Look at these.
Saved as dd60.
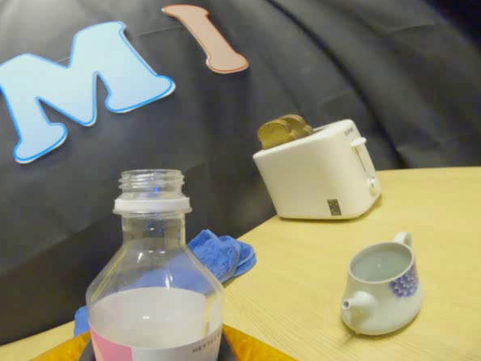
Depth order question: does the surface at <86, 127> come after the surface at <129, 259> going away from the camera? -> yes
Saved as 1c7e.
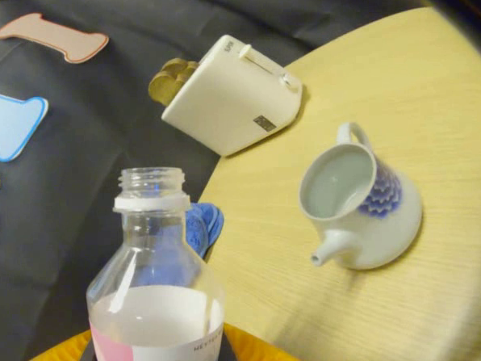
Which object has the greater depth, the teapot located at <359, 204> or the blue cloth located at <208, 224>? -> the blue cloth
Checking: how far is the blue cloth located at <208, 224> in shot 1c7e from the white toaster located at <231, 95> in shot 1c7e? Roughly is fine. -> roughly 23cm
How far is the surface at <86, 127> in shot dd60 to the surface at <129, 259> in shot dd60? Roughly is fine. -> roughly 49cm
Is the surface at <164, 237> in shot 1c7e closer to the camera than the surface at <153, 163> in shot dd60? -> yes
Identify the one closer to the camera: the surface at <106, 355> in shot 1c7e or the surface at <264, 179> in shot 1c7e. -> the surface at <106, 355> in shot 1c7e
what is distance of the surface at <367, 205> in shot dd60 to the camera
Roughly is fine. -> roughly 43cm
